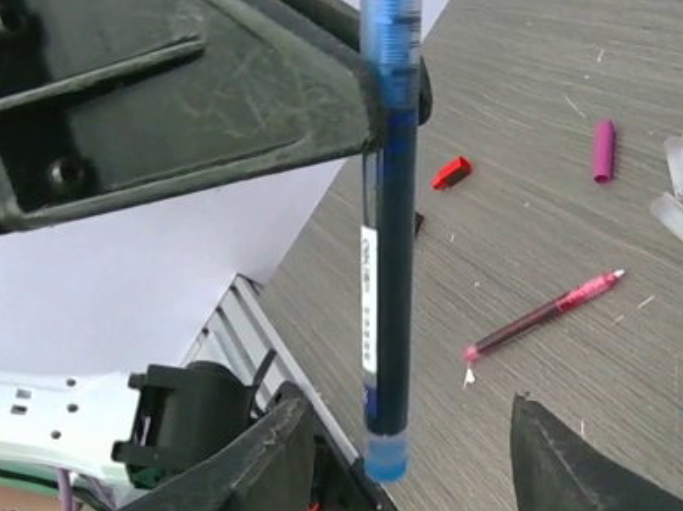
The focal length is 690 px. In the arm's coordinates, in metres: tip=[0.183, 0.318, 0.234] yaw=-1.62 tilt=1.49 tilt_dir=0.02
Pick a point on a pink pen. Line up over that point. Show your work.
Pink pen: pixel (587, 293)
Spot straight below the gripper: (406, 410)
Gap right in the image: about -0.055 m (as if seen from straight overhead; perspective puts the point's pixel right of the landing spot)
Gap up in the image: about 0.177 m
Image right, in the arm's axes = (cos(yaw), sin(yaw)) = (cos(-1.62), sin(-1.62)) = (-0.049, -0.999)
Image up, in the arm's axes = (-sin(yaw), cos(yaw)) = (0.999, -0.049)
Move = gap right * image right + gap up * image up = -0.055 * (-0.049, -0.999) + 0.177 * (0.999, -0.049) = (0.180, 0.046) m
Goal = tip + move = (0.183, 0.318) + (0.180, 0.046) = (0.363, 0.364) m
Distance to move = sqrt(0.180^2 + 0.046^2) = 0.186 m
Lined up before the move (within 0.02 m)? 0.186 >= 0.02, so no
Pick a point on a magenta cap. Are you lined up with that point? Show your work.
Magenta cap: pixel (606, 132)
Spot straight below the gripper: (406, 410)
Gap right in the image: about -0.018 m (as if seen from straight overhead; perspective puts the point's pixel right of the landing spot)
Gap up in the image: about 0.281 m
Image right, in the arm's axes = (cos(yaw), sin(yaw)) = (cos(-1.62), sin(-1.62)) = (-0.049, -0.999)
Image up, in the arm's axes = (-sin(yaw), cos(yaw)) = (0.999, -0.049)
Move = gap right * image right + gap up * image up = -0.018 * (-0.049, -0.999) + 0.281 * (0.999, -0.049) = (0.282, 0.004) m
Goal = tip + move = (0.183, 0.318) + (0.282, 0.004) = (0.465, 0.322) m
Distance to move = sqrt(0.282^2 + 0.004^2) = 0.282 m
Lined up (within 0.02 m)? 0.282 >= 0.02, so no
